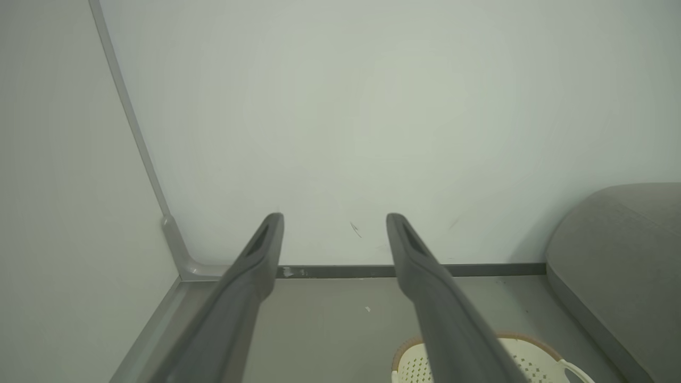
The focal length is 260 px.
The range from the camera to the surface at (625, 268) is 46.7 cm.
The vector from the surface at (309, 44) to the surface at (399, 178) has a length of 34.8 cm.
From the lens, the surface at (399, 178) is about 62.7 cm away.
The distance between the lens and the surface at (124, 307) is 49.5 cm.
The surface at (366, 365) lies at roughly 55.3 cm from the camera.
